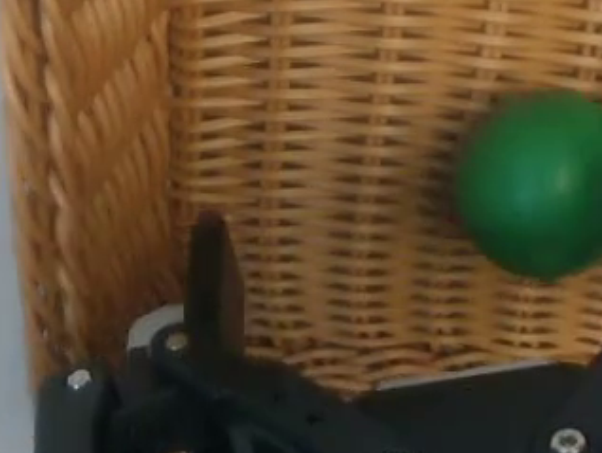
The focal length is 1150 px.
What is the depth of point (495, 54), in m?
0.28
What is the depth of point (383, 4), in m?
0.28
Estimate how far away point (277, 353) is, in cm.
33.1
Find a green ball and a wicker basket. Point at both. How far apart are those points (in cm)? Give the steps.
Green ball: at (548, 165), depth ≈ 26.2 cm
Wicker basket: at (275, 59), depth ≈ 28.1 cm
Offset in the image plane ≈ 6.9 cm
Depth offset = 28.1 - 26.2 = 1.9 cm
Total distance = √(offset in the image plane² + depth offset²) = √(6.9² + 1.9²) = 7.2 cm
